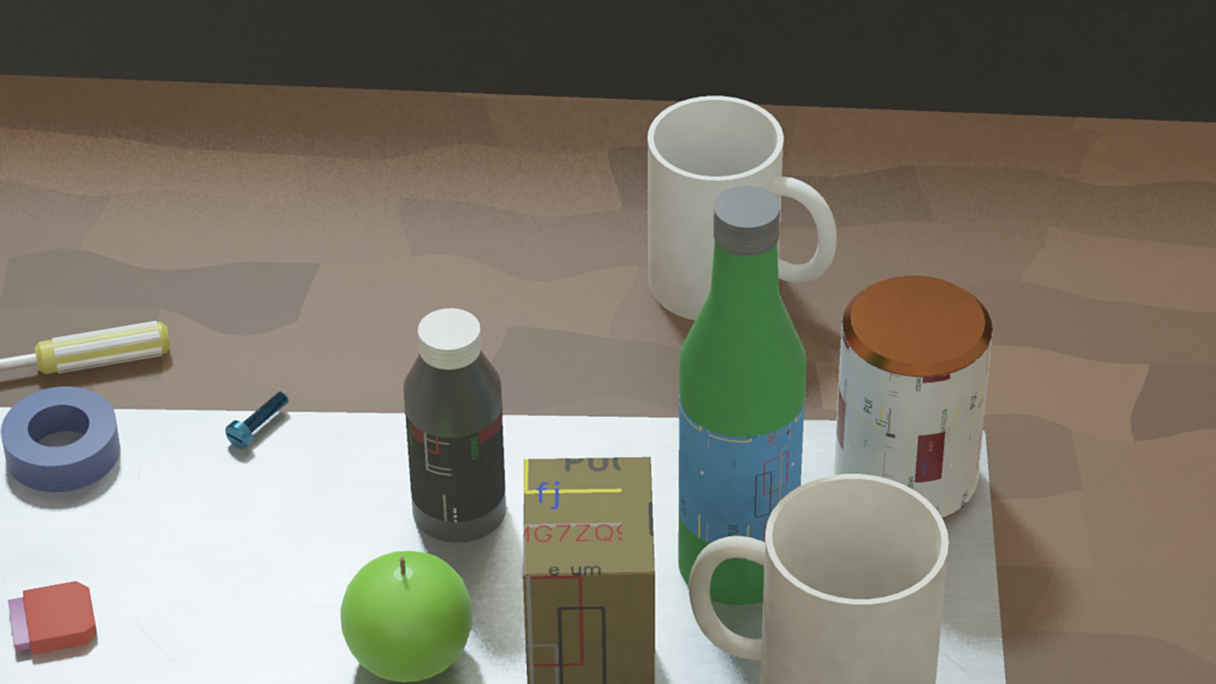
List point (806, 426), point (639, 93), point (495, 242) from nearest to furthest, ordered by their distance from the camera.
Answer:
point (806, 426) → point (495, 242) → point (639, 93)

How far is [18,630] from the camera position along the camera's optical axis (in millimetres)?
1548

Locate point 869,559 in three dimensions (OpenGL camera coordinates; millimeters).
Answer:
(124, -103, -1502)

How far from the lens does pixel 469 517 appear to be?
1588 mm

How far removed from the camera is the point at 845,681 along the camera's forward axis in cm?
144.4

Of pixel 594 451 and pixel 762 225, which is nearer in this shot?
pixel 762 225

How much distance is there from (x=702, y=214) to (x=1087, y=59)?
471mm

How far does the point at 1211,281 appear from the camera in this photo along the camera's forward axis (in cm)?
174.5

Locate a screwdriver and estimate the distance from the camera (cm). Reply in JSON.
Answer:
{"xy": [95, 349], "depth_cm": 168.9}

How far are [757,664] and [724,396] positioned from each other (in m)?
0.146

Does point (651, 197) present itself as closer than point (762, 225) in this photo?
No

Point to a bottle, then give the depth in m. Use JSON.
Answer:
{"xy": [454, 431], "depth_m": 1.547}

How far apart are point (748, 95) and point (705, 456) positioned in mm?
626

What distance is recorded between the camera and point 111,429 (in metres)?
1.635

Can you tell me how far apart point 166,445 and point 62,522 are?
7.4 centimetres

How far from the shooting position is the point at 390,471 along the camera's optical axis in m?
1.638

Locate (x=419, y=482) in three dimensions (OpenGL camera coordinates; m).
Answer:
(-0.094, -0.070, -1.582)

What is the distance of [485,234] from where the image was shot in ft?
5.843

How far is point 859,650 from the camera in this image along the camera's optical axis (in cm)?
142.9
